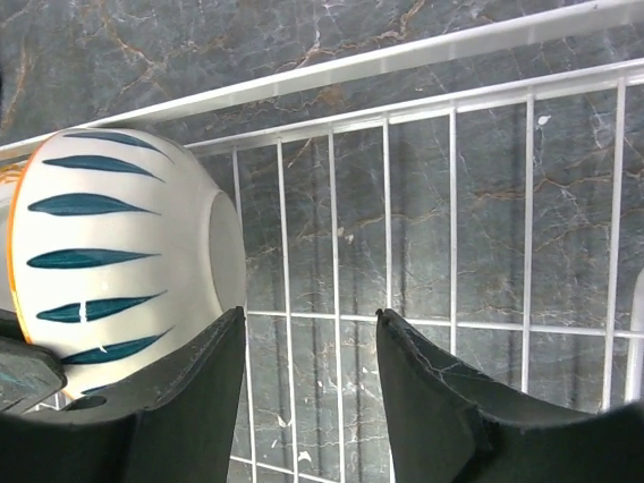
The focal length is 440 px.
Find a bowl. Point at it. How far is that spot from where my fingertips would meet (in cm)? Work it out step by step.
Where the fingertips would meet: pixel (309, 323), depth ≈ 14.9 cm
Bowl: pixel (127, 248), depth ≈ 13.2 cm
Ahead = object depth - fingertip depth = 13.2 - 14.9 = -1.7 cm
Right of the fingertips ≈ -5.4 cm
Down from the fingertips ≈ -2.4 cm
Straight-line distance = √(ahead² + right² + down²) = √((-1.7)² + (-5.4)² + (-2.4)²) = 6.1 cm
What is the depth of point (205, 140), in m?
0.283
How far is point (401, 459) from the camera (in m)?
0.106
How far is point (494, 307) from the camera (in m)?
0.212
